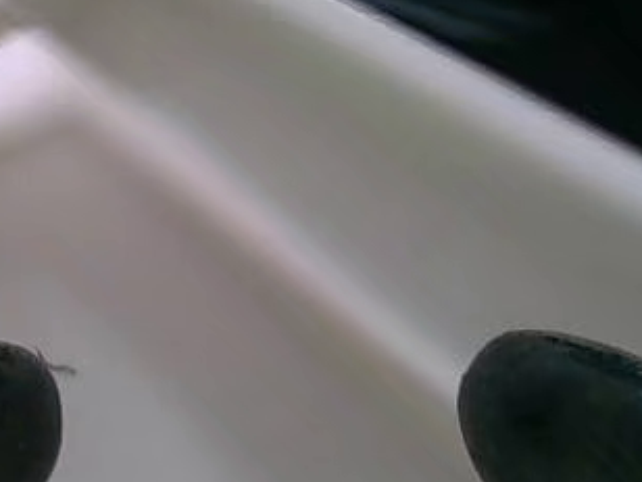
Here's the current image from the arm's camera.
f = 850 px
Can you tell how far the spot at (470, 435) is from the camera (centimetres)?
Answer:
Its depth is about 10.4 cm.
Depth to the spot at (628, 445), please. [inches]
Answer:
That's 2.9 in.
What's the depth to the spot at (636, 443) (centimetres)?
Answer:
Around 7.3 cm.
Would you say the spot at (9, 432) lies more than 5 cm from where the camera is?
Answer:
Yes.
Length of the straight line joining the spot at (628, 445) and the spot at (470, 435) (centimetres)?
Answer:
Close to 3.2 cm.
